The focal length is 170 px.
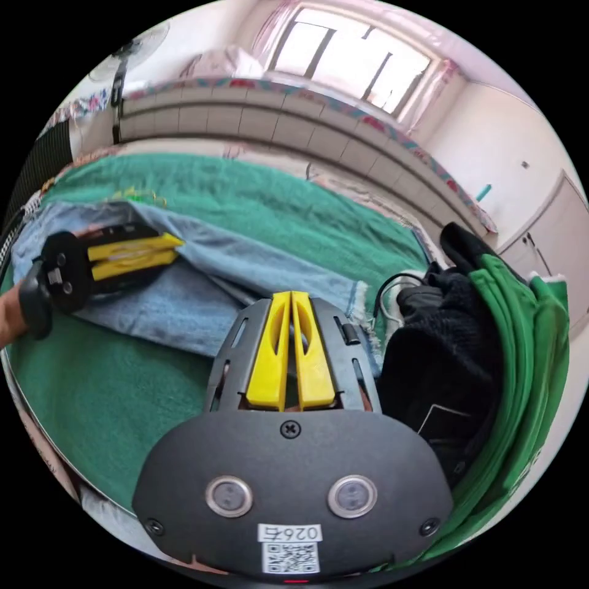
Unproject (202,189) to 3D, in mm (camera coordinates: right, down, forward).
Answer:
(-212, -249, 312)

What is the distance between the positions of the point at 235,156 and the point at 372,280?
598 millimetres

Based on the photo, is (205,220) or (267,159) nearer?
(205,220)

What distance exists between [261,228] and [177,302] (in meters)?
0.196

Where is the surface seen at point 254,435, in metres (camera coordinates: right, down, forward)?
(-0.012, 0.041, 0.042)

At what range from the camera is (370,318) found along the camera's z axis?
0.298m

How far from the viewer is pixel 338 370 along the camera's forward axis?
68 millimetres

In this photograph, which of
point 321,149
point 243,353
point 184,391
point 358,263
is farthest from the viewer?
point 321,149

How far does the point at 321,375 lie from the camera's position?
0.067 m

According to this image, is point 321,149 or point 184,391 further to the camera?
point 321,149

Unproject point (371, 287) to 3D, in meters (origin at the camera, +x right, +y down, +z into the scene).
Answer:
(0.154, -0.025, 0.330)

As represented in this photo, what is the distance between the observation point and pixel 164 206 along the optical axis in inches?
10.21

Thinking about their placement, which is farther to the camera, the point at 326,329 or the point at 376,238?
the point at 376,238

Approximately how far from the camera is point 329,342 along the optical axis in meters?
0.079

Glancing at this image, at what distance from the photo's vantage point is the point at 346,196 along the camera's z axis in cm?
47.4

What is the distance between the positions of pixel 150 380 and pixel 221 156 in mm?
662

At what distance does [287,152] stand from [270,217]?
1.016 meters

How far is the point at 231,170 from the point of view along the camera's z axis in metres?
0.362

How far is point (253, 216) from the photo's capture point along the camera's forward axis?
311 millimetres

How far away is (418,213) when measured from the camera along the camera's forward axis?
1204mm

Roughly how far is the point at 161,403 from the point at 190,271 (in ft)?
0.570

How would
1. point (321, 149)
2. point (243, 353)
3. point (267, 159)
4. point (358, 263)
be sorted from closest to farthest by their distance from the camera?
point (243, 353) → point (358, 263) → point (267, 159) → point (321, 149)

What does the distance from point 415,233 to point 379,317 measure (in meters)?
0.496
